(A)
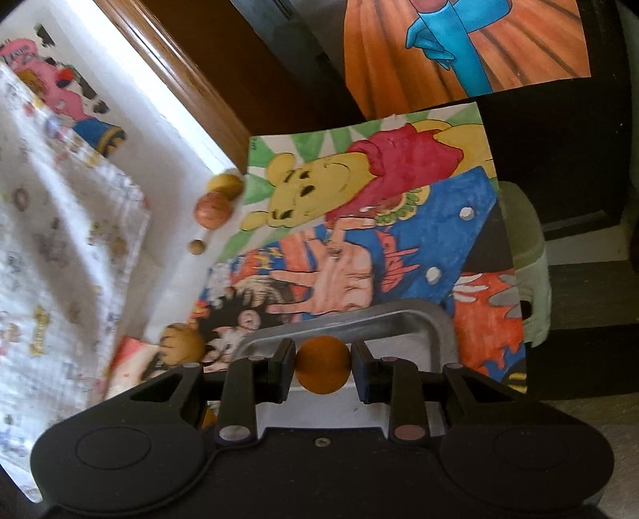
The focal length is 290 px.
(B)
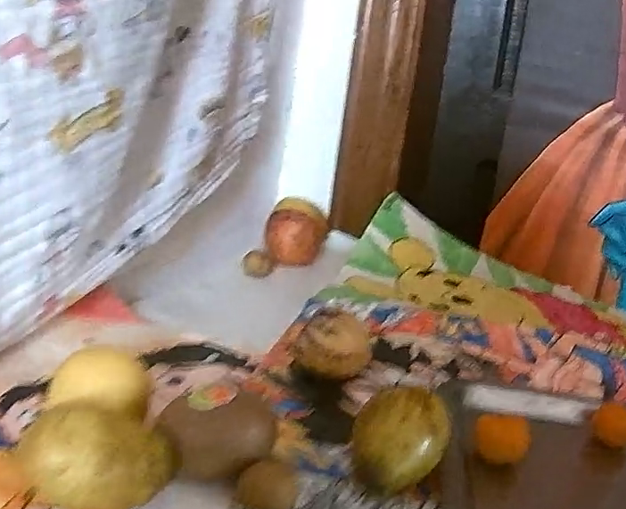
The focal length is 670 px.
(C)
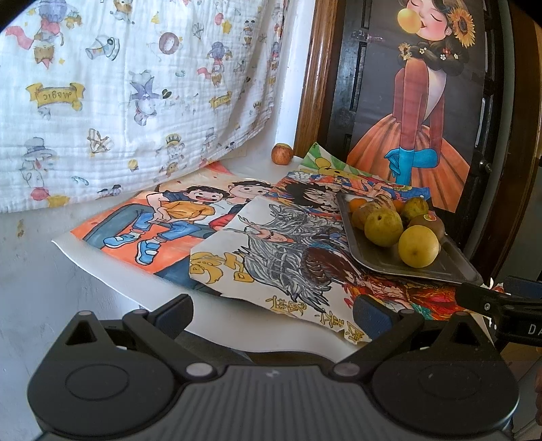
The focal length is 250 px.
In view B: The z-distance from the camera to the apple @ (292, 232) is 70 cm.
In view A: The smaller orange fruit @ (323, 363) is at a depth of 11 cm.
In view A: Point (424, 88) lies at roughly 52 cm from the camera.
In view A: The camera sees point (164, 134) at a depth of 46 cm.
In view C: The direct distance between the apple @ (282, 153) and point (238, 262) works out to 56 cm.
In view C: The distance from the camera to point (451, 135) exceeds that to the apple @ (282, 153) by 12 cm.
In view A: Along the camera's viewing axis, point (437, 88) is 52 cm out.
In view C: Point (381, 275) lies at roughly 27 cm from the camera.
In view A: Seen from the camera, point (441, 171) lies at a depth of 28 cm.
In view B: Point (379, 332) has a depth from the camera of 56 cm.
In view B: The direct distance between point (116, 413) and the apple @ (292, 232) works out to 43 cm.
